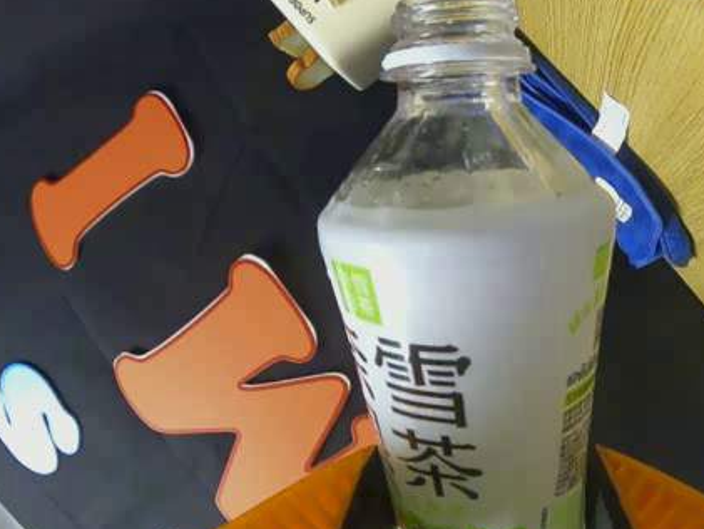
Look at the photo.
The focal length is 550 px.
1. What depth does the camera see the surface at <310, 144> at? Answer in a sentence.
From the lens, the surface at <310, 144> is about 62.0 centimetres away.
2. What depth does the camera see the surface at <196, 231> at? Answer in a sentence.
From the lens, the surface at <196, 231> is about 64.4 centimetres away.
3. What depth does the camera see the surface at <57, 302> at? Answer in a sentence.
From the lens, the surface at <57, 302> is about 72.1 centimetres away.
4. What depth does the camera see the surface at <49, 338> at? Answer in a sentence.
From the lens, the surface at <49, 338> is about 73.5 centimetres away.
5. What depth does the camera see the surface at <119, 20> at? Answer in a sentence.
From the lens, the surface at <119, 20> is about 56.5 centimetres away.
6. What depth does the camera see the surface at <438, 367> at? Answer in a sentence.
From the lens, the surface at <438, 367> is about 8.9 centimetres away.
